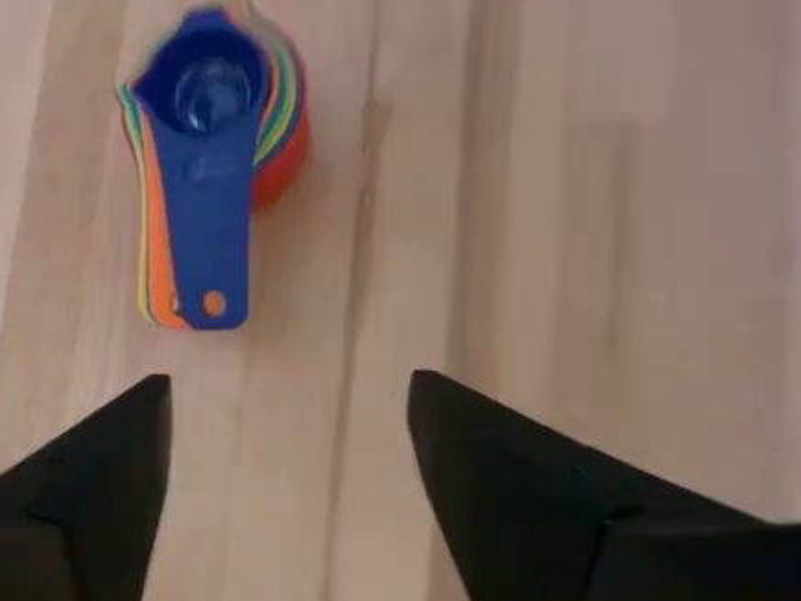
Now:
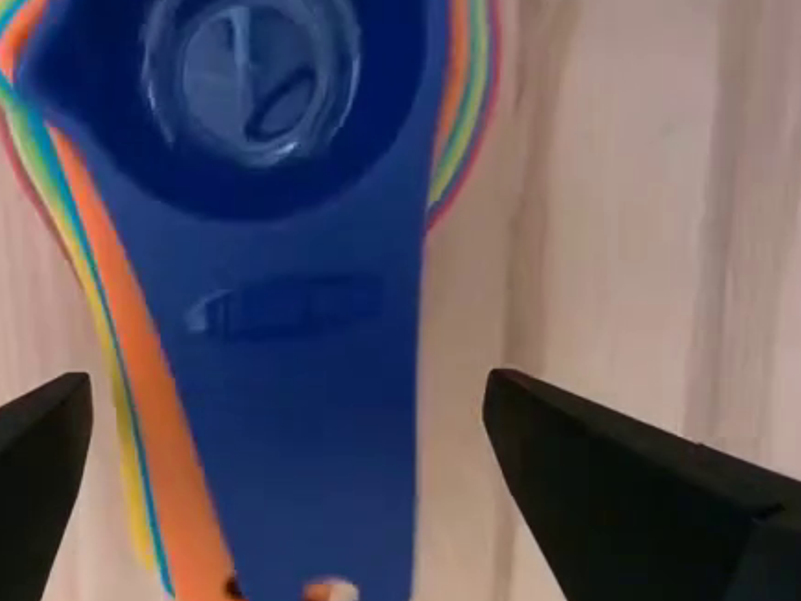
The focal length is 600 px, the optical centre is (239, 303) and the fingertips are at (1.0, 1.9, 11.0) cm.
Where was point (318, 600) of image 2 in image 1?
[210, 306]
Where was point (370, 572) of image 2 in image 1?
[231, 293]
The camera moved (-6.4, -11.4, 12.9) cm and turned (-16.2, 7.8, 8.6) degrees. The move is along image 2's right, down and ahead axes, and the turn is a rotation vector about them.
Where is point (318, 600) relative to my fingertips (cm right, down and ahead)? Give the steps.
Same point in image 1: (210, 306)
Lens distortion: small
Without the rotation = (210, 306) rotated by (16.2, -7.8, -8.6) degrees = (112, 142)
Disparity in y = 142 - 600 = -458 px
Pixels from centre = 142 - 303 = -161 px
Depth = (focal length * move down - pixels from centre * move ahead) / disparity = (600 * (-11.4) - (-161) * 12.9) / (-458) = (-6840 - (-2076.9)) / (-458) = -4763.1 / (-458) = 10.4 cm
Right of the camera = (x - centre x) * depth / focal length = (318 - 239) * 10.4 / 600 = 1.4 cm
Down from the camera = (y - centre y) * depth / focal length = (600 - 303) * 10.4 / 600 = 5.1 cm
Offset = (right, down, depth) - fingertips = (1.4, 5.1, 10.4) - (1.0, 1.9, 11.0) = (0.4, 3.2, -0.6) cm
Between the fingers? no
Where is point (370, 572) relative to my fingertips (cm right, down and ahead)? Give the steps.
Same point in image 1: (231, 293)
Lens distortion: small
Without the rotation = (231, 293) rotated by (16.2, -7.8, -8.6) degrees = (131, 125)
Disparity in y = 125 - 572 = -447 px
Pixels from centre = 125 - 303 = -178 px
Depth = (focal length * move down - pixels from centre * move ahead) / disparity = (600 * (-11.4) - (-178) * 12.9) / (-447) = (-6840 - (-2296.2)) / (-447) = -4543.8 / (-447) = 10.2 cm
Right of the camera = (x - centre x) * depth / focal length = (370 - 239) * 10.2 / 600 = 2.2 cm
Down from the camera = (y - centre y) * depth / focal length = (572 - 303) * 10.2 / 600 = 4.6 cm
Offset = (right, down, depth) - fingertips = (2.2, 4.6, 10.2) - (1.0, 1.9, 11.0) = (1.2, 2.7, -0.8) cm
Between the fingers? no
